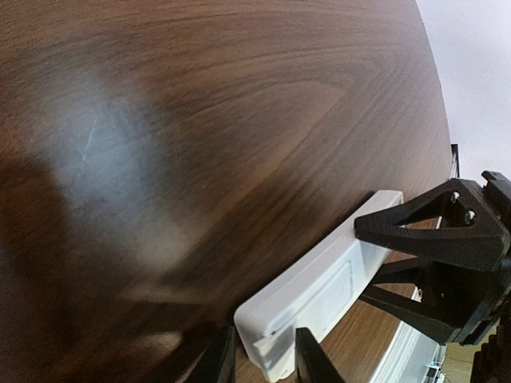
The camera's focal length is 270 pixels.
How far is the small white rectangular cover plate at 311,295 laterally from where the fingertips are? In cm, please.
right by 1.9 centimetres
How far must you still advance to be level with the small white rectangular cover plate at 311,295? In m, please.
0.015 metres
